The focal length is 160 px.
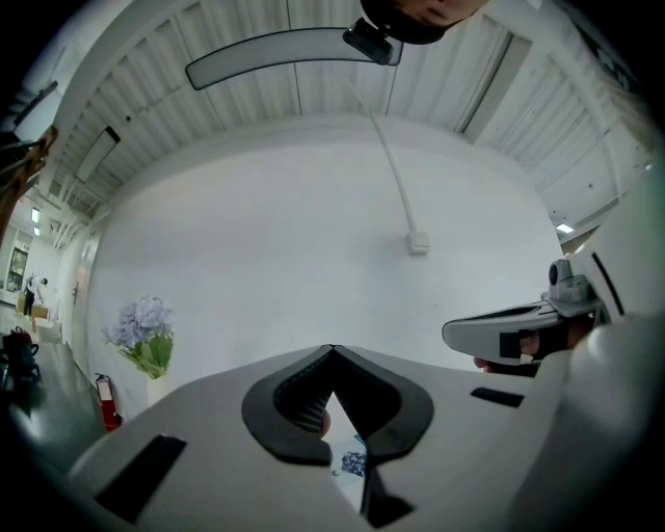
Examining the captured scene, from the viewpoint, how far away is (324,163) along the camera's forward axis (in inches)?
29.23

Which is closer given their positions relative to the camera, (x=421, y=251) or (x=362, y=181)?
(x=421, y=251)

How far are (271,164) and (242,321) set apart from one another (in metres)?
0.81

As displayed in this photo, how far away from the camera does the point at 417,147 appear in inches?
31.28

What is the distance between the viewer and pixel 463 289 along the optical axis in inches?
21.86

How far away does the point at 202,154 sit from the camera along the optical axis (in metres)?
0.85

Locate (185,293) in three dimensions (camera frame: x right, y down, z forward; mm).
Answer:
(-680, 126, 571)

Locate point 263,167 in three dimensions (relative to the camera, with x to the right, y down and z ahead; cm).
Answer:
(-37.8, -55.2, 75.1)

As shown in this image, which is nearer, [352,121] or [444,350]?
[444,350]

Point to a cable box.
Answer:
(417, 243)

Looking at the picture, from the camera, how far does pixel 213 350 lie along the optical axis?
508 millimetres

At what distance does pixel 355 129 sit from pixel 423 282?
1032mm

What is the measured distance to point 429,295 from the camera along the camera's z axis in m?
0.55

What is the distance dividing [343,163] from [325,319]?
2.507 ft

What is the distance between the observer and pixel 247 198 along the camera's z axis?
2.275 ft

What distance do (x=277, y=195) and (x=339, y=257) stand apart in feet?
1.39

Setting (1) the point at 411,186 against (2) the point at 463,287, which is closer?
(2) the point at 463,287

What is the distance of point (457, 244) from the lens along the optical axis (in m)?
0.61
